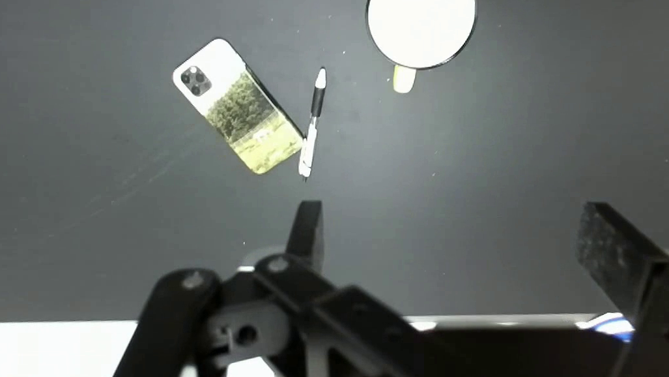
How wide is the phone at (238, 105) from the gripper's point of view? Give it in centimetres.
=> Approximately 7.5 cm.
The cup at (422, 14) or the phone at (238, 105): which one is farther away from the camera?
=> The phone.
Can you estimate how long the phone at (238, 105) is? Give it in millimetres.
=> Approximately 150 mm.
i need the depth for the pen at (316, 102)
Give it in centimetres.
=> Approximately 53.1 cm.
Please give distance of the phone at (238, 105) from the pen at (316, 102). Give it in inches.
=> Approximately 3.4 in.
